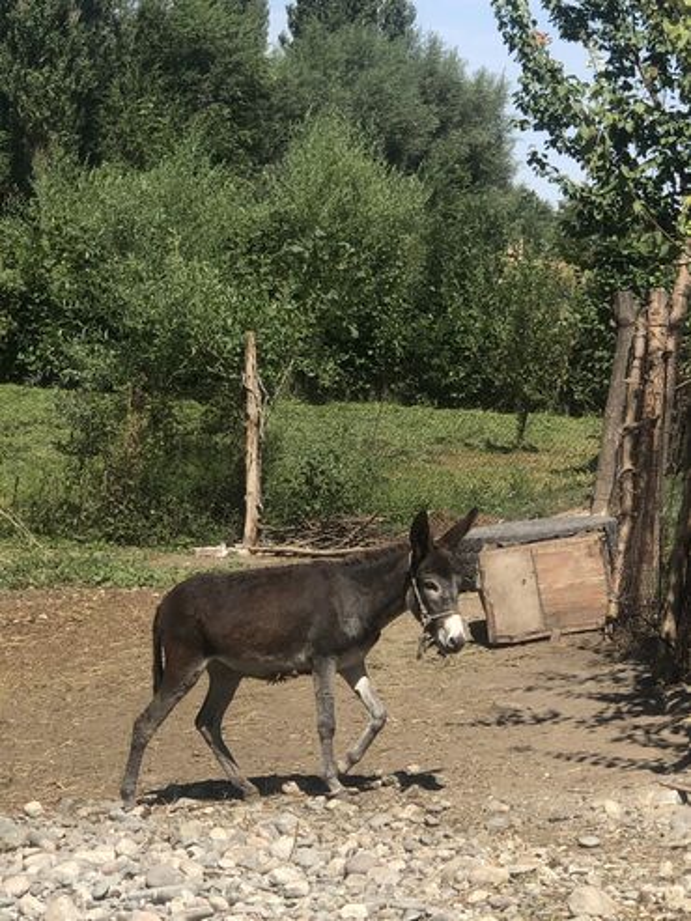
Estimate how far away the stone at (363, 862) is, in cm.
686.7
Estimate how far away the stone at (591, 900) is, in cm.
612.9
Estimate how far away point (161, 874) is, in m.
6.670
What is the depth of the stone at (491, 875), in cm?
656.2
